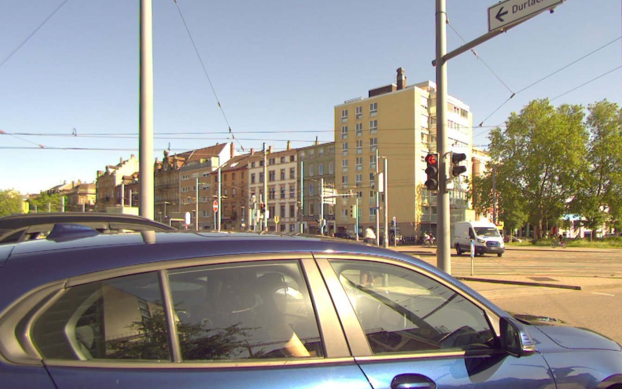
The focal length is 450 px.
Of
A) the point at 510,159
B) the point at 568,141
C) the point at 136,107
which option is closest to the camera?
the point at 136,107

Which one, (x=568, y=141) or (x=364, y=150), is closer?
(x=568, y=141)

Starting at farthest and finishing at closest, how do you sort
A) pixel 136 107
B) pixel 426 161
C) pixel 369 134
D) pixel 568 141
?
pixel 369 134
pixel 568 141
pixel 426 161
pixel 136 107

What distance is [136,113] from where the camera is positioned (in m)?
8.64

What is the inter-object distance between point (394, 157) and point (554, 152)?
22.0 m

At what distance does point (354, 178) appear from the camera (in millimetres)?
75534

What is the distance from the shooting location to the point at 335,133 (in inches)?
3092

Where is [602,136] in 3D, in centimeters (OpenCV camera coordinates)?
(3888, -732, 6034)

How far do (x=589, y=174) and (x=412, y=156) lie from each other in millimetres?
23580

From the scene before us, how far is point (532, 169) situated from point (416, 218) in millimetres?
17128

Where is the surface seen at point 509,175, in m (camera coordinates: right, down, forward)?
(27.95, -2.51, 63.62)

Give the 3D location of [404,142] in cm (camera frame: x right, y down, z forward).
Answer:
(1423, -743, 6925)

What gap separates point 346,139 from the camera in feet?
252

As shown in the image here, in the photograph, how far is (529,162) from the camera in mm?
63808

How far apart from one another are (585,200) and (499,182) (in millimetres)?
11852

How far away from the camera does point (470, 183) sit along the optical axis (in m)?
69.0

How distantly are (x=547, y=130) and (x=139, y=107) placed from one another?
61652 mm

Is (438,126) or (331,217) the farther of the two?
(331,217)

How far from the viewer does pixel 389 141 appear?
70997mm

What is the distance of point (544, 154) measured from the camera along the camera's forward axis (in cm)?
5881

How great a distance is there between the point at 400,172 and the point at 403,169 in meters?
0.58

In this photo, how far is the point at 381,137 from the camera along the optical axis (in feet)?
237

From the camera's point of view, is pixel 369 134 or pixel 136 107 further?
pixel 369 134
